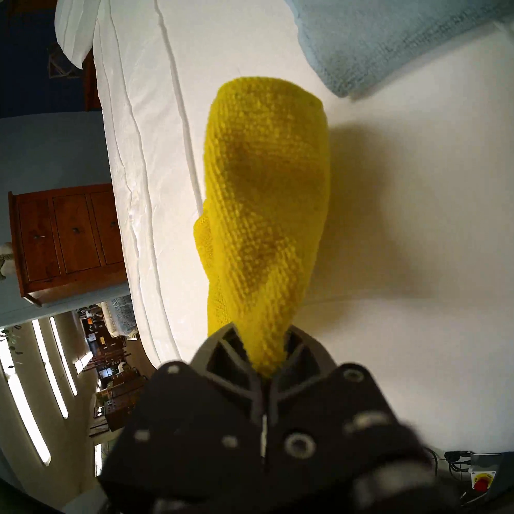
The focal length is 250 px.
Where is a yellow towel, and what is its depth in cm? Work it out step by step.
Pixel: (258, 227)
Edges: (244, 345), (278, 79)
Apparent size = sqrt((278 - 244)^2 + (345 - 79)^2) = 268 px
True size: about 9.9 cm
Depth = focal length * true size / apparent size = 250 * 9.9 / 268 = 9.2 cm
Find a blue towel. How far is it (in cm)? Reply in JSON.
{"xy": [355, 41], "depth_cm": 9.5}
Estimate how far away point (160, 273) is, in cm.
39.8
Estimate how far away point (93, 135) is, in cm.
202.9
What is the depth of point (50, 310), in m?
1.565
